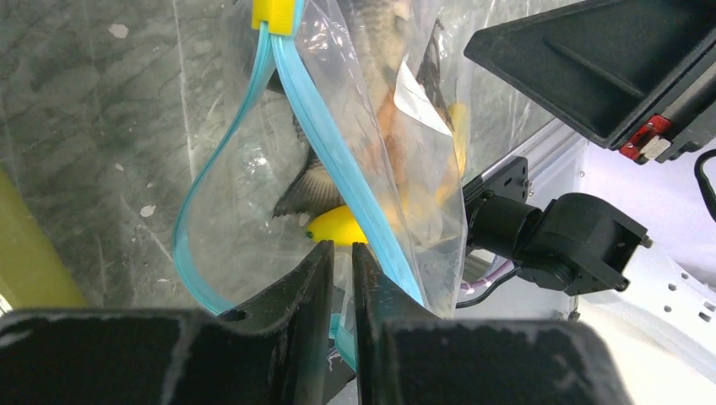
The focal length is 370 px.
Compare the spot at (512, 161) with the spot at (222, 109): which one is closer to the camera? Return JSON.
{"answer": "spot at (222, 109)"}
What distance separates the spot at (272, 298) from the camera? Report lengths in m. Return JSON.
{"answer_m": 0.09}
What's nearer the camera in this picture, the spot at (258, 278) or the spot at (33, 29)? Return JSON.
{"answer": "spot at (33, 29)"}
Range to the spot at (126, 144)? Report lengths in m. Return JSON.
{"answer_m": 0.19}
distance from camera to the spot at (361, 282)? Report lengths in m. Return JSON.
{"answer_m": 0.10}
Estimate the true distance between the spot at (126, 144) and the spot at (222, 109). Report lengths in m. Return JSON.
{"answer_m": 0.06}
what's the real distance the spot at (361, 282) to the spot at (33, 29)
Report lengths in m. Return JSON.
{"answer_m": 0.19}
